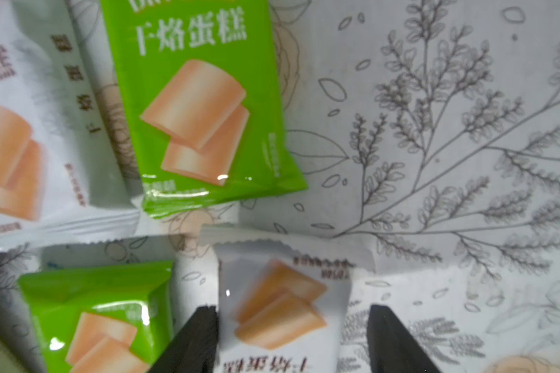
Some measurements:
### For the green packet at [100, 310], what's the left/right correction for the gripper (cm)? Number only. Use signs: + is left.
+6.2

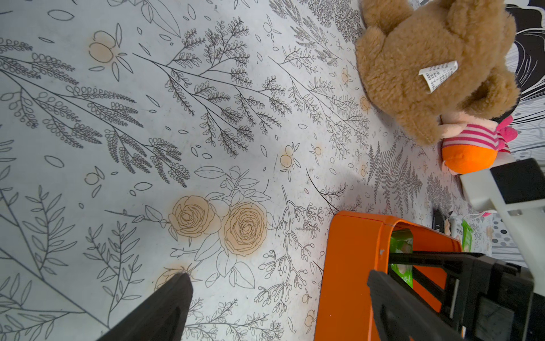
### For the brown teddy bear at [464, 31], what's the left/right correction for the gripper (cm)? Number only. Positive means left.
-16.8

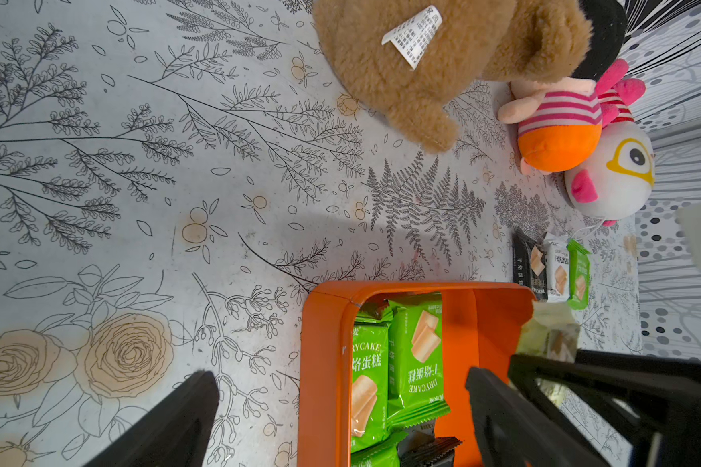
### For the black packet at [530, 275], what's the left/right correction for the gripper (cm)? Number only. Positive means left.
-21.5

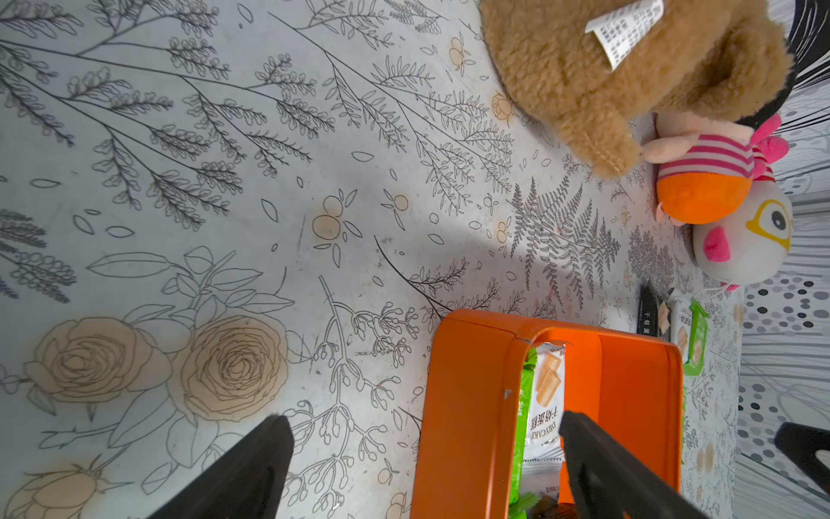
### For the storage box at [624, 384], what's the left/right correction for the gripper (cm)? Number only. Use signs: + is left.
-16.9

